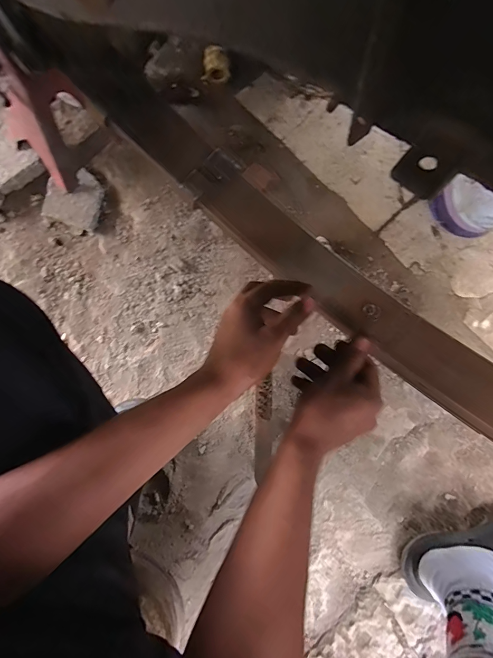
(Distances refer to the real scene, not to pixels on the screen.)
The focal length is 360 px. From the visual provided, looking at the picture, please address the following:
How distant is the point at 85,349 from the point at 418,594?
0.704m

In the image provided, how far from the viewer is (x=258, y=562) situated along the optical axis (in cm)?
30.0

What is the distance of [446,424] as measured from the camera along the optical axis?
634mm

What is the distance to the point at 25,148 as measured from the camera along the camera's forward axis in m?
0.688

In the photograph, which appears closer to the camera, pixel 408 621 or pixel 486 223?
pixel 408 621

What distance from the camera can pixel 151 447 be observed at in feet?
1.011

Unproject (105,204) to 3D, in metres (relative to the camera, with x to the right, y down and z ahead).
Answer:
(-0.282, -0.251, 0.731)

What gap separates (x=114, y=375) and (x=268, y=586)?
0.478 metres

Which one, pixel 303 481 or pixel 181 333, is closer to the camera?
pixel 303 481

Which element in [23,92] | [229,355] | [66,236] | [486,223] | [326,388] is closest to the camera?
[229,355]

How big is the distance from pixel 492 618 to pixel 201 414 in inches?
17.78

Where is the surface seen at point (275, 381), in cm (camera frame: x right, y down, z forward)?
(5.3, 9.5, 65.8)

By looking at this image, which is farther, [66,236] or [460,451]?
[66,236]

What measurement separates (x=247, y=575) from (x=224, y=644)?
4.6cm

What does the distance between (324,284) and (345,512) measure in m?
0.424

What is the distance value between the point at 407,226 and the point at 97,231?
1.997 feet

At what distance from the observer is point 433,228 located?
27.90 inches

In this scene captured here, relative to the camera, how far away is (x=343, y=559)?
61.5 cm

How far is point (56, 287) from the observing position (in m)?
0.710

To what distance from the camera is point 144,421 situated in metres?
0.309

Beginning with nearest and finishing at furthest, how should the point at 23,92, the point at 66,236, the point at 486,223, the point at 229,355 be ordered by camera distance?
the point at 229,355
the point at 23,92
the point at 486,223
the point at 66,236

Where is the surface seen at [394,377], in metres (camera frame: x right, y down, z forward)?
(0.263, 0.087, 0.646)

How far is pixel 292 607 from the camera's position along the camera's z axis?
290 mm
